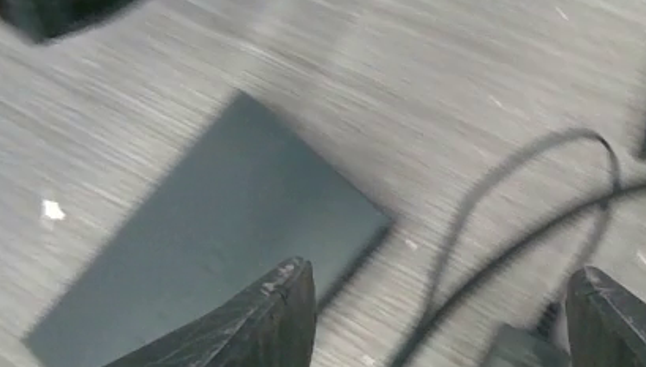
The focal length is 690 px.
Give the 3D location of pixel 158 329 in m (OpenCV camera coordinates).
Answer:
(-0.072, 0.066, 0.324)

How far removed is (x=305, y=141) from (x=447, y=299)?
0.347 feet

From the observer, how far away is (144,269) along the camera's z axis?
0.333 meters

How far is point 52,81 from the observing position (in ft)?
1.344

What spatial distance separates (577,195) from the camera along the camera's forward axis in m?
0.292

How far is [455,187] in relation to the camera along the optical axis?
1.027 ft

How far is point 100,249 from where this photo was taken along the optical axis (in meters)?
0.375

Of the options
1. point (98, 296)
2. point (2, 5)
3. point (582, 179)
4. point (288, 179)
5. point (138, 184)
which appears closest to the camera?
point (2, 5)

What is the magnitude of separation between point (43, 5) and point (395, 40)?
0.182m

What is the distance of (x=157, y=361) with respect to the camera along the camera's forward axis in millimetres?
95

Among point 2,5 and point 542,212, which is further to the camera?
point 542,212

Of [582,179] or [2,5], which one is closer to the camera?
[2,5]

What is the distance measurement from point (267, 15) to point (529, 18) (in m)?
0.137

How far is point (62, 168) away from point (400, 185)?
18.7 cm

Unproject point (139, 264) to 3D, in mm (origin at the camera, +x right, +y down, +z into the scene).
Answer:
(-82, 38, 334)

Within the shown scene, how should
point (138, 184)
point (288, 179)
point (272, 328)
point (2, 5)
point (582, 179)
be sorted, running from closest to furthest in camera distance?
1. point (272, 328)
2. point (2, 5)
3. point (582, 179)
4. point (288, 179)
5. point (138, 184)

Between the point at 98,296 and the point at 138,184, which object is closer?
the point at 98,296

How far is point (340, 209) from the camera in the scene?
0.998 feet

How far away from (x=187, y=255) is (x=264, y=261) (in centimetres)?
3.8

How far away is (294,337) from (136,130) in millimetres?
274

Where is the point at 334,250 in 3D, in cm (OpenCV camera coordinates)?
(0.6, 2.9, 30.2)

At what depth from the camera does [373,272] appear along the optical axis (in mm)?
319

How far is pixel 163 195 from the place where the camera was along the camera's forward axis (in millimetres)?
338
